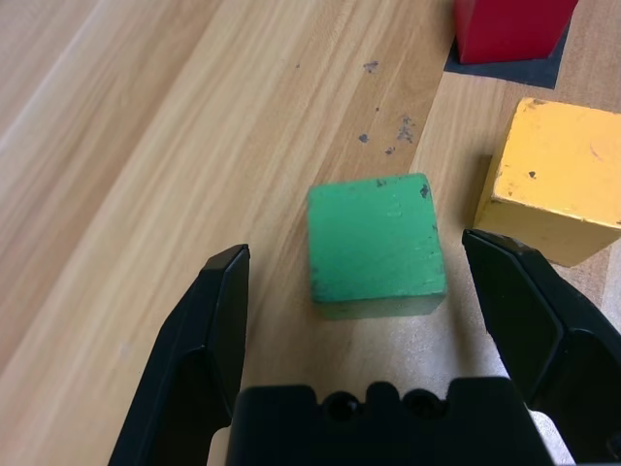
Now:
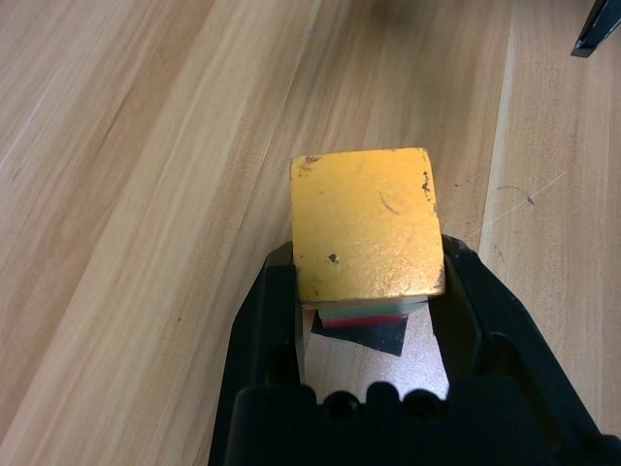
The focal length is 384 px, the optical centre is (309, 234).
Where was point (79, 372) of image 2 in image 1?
[194, 113]
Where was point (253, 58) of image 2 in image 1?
out of view
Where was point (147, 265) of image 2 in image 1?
[266, 26]
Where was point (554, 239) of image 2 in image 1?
out of view
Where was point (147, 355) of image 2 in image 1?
[263, 99]
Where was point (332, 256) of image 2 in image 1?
moved
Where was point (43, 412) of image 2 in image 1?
[159, 145]
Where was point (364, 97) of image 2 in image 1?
out of view
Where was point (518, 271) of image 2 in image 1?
out of view
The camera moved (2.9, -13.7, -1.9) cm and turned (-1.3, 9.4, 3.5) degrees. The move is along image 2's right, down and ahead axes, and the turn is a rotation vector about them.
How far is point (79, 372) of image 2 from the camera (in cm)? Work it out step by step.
Match in image 1: (194, 113)
Lens distortion: small
Corrected for the turn = (194, 113) rotated by (1.3, -9.4, -3.5) degrees = (112, 105)
Parallax in y = 105 − 372 = -267 px
Pixels from centre = 105 − 234 = -129 px
Depth = (focal length × move down − pixels from centre × move ahead) / parallax = (384 × (-13.7) − (-129) × (-1.9)) / (-267) = (-5260.8 − 245.1) / (-267) = -5505.9 / (-267) = 20.6 cm
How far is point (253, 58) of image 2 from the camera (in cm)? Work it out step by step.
Match in image 1: out of view, so can't triangulate
Depth ≈ 26.5 cm
